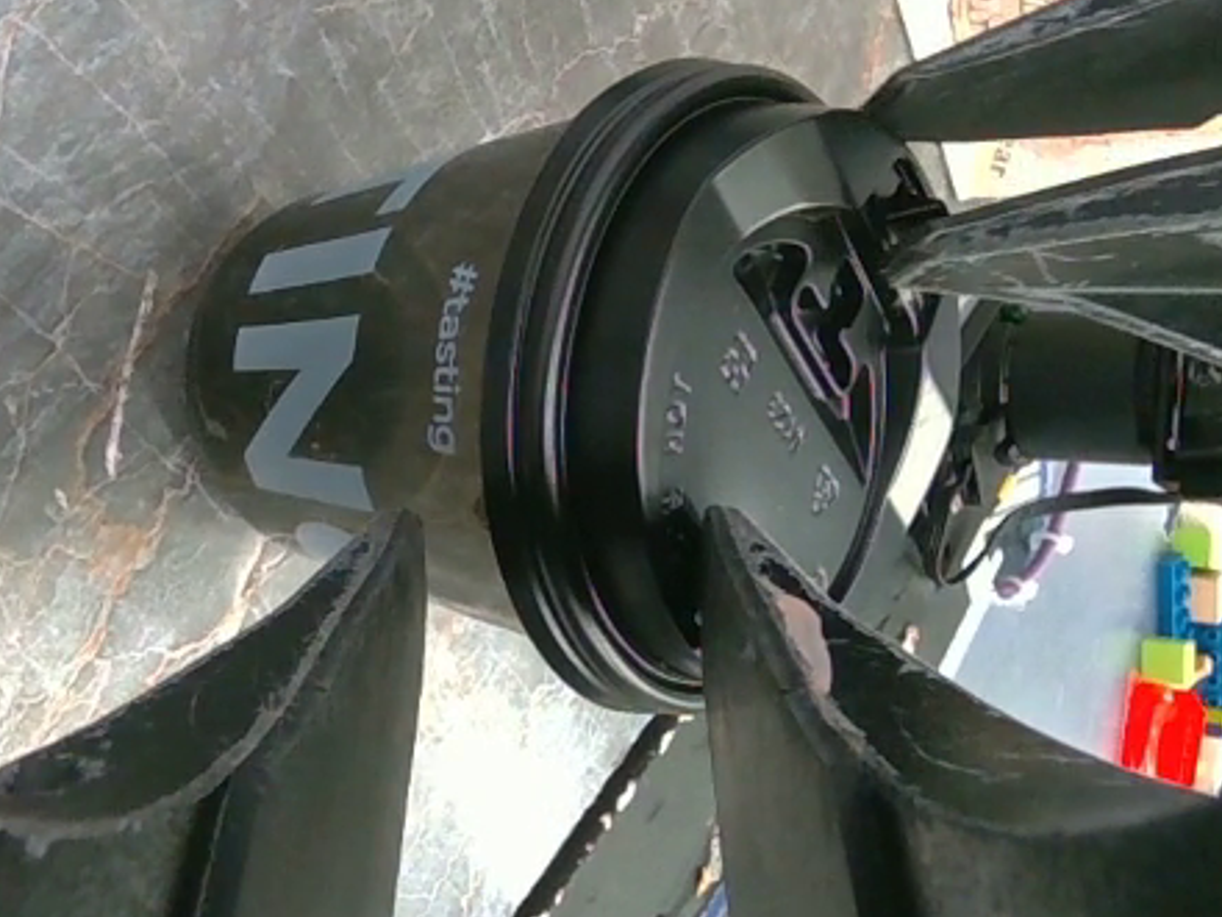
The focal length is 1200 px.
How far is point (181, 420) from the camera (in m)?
0.207
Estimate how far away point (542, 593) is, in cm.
13.8
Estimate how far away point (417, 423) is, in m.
0.150
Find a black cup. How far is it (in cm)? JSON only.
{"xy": [556, 340], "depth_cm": 13.7}
